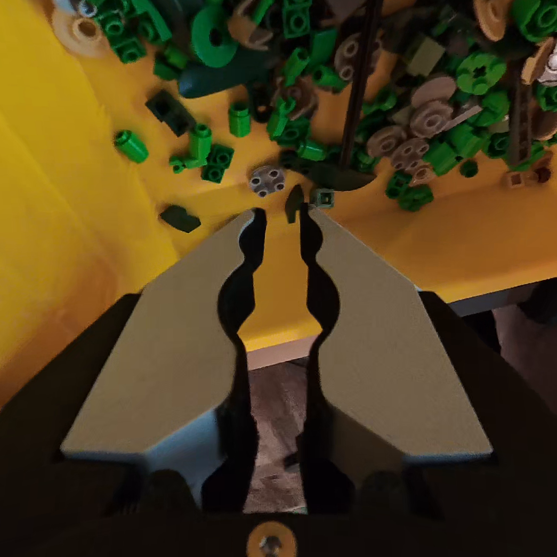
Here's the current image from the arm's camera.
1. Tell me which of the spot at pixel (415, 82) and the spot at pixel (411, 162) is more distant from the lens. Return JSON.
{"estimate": "spot at pixel (411, 162)"}
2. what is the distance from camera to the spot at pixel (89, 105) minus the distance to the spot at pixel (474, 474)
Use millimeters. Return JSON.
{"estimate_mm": 69}
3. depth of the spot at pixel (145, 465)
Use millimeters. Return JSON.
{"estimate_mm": 66}
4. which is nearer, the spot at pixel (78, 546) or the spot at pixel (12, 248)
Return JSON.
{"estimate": "spot at pixel (78, 546)"}
